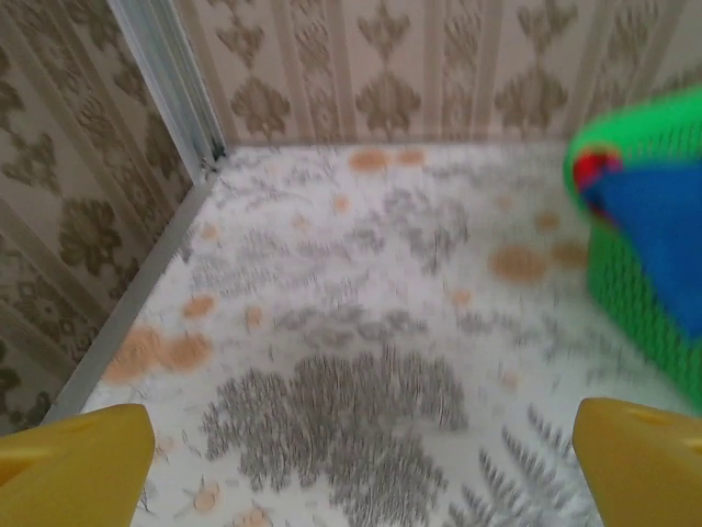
**Question:** So is the basket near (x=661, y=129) closer to the fingertips, or the blue cloth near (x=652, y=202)?
**Answer:** The blue cloth, it's closer.

